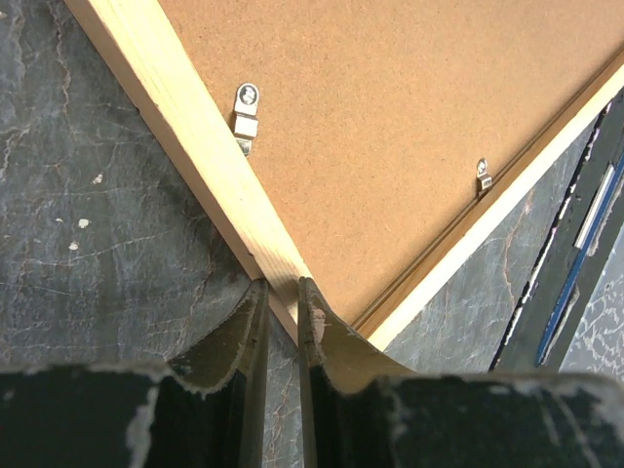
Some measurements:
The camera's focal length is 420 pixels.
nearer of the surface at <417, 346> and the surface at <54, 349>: The surface at <54, 349>
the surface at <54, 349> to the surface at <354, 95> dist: 13 centimeters
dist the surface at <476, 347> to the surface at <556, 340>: 12 centimeters
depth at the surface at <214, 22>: 12 centimeters
